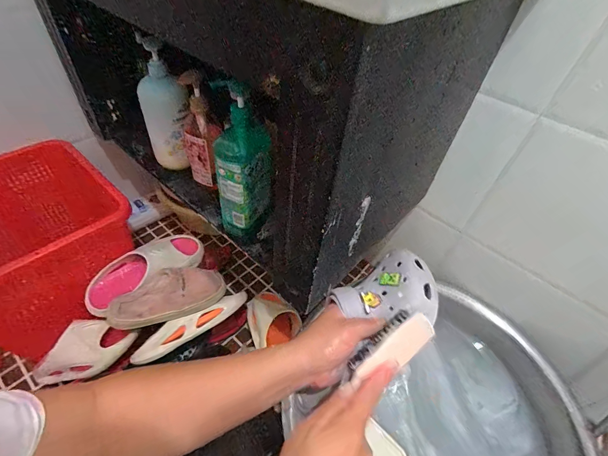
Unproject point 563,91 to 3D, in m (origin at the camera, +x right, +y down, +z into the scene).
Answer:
(0.427, -0.225, 0.519)

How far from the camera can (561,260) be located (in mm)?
657

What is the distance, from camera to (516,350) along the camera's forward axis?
2.273 feet

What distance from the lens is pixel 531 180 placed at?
632 millimetres

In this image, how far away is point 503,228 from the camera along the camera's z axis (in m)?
0.711

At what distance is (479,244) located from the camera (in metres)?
0.755

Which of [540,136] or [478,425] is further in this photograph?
[478,425]

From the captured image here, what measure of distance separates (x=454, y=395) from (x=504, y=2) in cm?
77.6

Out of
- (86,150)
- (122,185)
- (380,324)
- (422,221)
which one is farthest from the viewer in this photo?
(122,185)

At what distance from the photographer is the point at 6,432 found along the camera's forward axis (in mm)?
218

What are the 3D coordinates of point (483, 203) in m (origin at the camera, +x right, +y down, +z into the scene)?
(0.401, -0.054, 0.705)

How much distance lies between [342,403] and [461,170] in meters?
0.583

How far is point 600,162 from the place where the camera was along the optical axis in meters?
0.557

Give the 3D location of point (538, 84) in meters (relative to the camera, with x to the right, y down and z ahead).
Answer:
(0.395, -0.243, 0.533)

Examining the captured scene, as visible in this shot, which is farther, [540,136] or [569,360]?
[569,360]

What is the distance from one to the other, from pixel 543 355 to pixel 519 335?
5.9 cm

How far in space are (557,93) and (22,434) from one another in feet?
2.576

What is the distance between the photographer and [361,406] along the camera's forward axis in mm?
287

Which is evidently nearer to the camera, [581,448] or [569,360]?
[581,448]

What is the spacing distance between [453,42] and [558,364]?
2.384ft

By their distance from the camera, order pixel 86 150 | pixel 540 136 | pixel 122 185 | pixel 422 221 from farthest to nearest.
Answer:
pixel 122 185 > pixel 86 150 > pixel 422 221 > pixel 540 136

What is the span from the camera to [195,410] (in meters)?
0.295

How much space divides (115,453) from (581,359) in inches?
34.56
